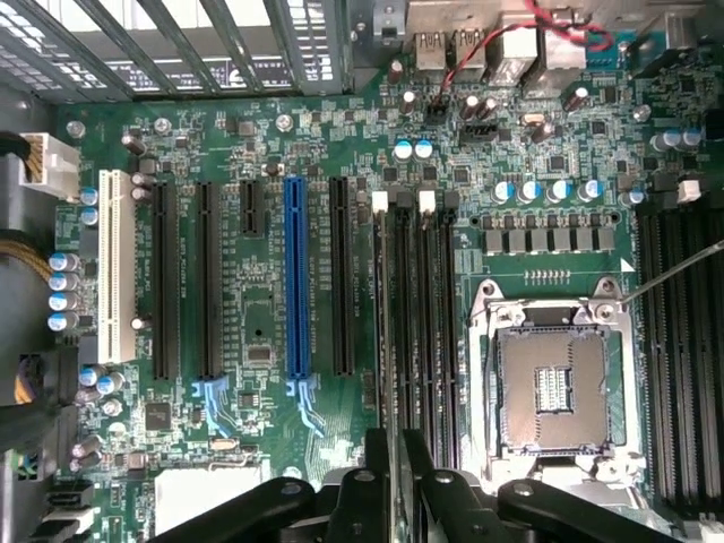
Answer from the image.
To shift a digital zoom from framing the empty CPU socket to framing the ram, which horizontal direction must the view pan in the image, right or left?
left
Would the claim 'the empty CPU socket sits to the left of the ram from the camera's view' be accurate?
no
